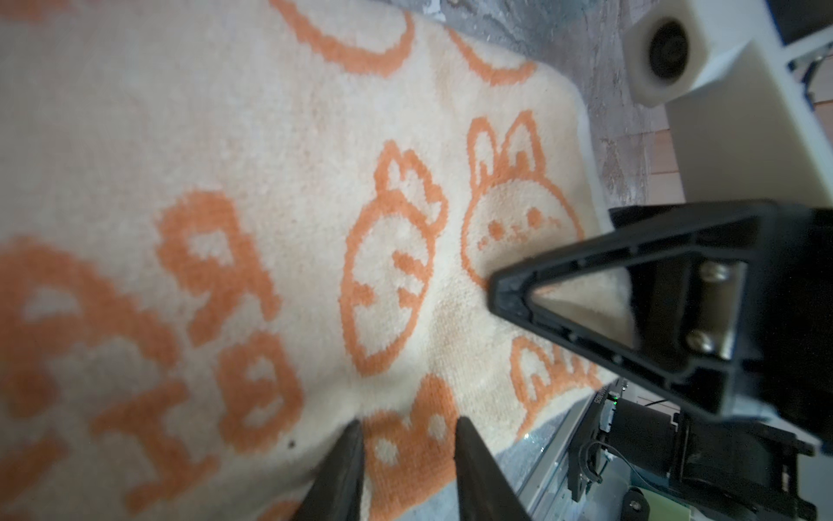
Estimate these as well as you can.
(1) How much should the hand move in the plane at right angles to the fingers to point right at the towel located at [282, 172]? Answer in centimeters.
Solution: Go 2.9 cm to the left and 7.6 cm up.
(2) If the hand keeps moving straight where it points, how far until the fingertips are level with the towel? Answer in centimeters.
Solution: 1.1 cm from the fingertips.
